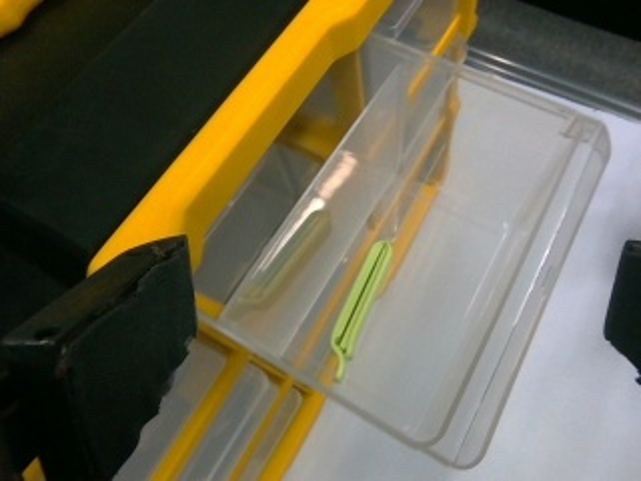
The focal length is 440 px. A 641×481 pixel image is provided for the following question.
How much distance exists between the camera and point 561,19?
1197mm

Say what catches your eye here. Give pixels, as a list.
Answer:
- green clip [363,305]

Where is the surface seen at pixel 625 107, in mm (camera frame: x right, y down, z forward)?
(788, -345, 1047)

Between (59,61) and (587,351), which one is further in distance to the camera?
(587,351)

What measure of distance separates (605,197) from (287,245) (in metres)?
0.42

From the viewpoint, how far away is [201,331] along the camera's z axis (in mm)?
172

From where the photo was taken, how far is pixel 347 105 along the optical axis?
21.3 cm

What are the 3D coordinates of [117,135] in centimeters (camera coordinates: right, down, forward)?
(-5.9, -3.1, 13.3)

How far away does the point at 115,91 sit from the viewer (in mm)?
140

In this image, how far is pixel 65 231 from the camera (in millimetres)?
121

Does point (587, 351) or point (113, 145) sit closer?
point (113, 145)

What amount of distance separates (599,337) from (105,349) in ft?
1.40

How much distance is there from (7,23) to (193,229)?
130 millimetres

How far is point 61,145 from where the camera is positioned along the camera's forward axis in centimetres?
13.4

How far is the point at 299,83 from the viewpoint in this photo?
0.14m

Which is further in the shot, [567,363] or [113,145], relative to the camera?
[567,363]

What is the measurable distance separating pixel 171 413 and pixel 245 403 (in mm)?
42

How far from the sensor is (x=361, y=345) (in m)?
0.41
